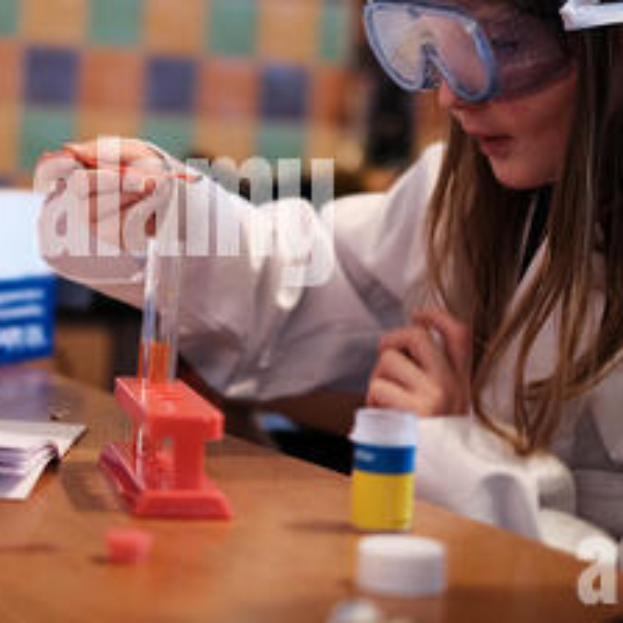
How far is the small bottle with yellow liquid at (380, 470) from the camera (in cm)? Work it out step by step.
Edge pixels: (384, 408), (384, 532)
Physical size: about 7.4 cm
Size in the image = 532 - 408 = 124 px
Focal length: about 1460 px
Depth = focal length * physical size / size in the image = 1460 * 7.4 / 124 = 87.1 cm
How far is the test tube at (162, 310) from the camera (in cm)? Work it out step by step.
Edge pixels: (159, 238), (154, 382)
Physical size: about 10.3 cm
Size in the image = sqrt((159 - 154)^2 + (382 - 238)^2) = 144 px
Depth = focal length * physical size / size in the image = 1460 * 10.3 / 144 = 104.4 cm
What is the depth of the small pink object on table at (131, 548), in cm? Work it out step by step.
Edge pixels: (105, 545), (151, 545)
Physical size: about 2.5 cm
Size in the image = 151 - 105 = 46 px
Depth = focal length * physical size / size in the image = 1460 * 2.5 / 46 = 79.3 cm
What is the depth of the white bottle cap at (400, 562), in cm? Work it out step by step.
Edge pixels: (356, 566), (446, 566)
Physical size: about 4.6 cm
Size in the image = 446 - 356 = 90 px
Depth = focal length * physical size / size in the image = 1460 * 4.6 / 90 = 74.6 cm
